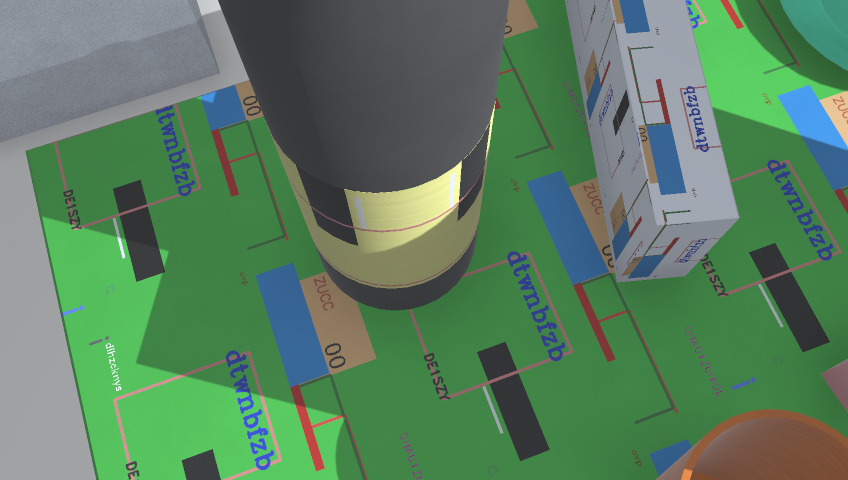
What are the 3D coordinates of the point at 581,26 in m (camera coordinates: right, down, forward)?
(0.090, -0.122, 0.465)

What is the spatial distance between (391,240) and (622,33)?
0.524ft

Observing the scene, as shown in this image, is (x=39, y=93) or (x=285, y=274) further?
(x=39, y=93)

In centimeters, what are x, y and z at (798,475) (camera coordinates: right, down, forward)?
(15.6, 9.8, 33.9)

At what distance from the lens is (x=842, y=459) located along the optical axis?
0.307 m

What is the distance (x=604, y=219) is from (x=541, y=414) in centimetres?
11.4

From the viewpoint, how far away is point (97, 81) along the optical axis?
55.64 inches

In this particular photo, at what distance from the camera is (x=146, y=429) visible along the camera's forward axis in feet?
1.360

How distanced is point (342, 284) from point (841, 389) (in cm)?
25.7

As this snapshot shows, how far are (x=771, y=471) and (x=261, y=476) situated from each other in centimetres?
23.8

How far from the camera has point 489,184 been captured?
460 mm

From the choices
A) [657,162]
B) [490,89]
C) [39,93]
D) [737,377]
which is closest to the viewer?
[490,89]

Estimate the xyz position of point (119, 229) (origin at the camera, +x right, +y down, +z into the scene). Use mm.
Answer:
(-169, -6, 453)

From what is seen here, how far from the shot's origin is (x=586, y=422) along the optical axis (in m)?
0.413

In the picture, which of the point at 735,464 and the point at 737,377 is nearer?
the point at 735,464

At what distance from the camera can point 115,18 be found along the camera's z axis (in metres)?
1.292

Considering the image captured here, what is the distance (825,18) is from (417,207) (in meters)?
0.326

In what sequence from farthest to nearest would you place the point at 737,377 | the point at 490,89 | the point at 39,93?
the point at 39,93, the point at 737,377, the point at 490,89

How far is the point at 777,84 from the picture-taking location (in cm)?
48.1

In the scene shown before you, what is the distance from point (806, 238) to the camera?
1.466 ft

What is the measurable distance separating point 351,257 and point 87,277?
171 millimetres

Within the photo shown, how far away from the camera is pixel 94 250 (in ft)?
1.473
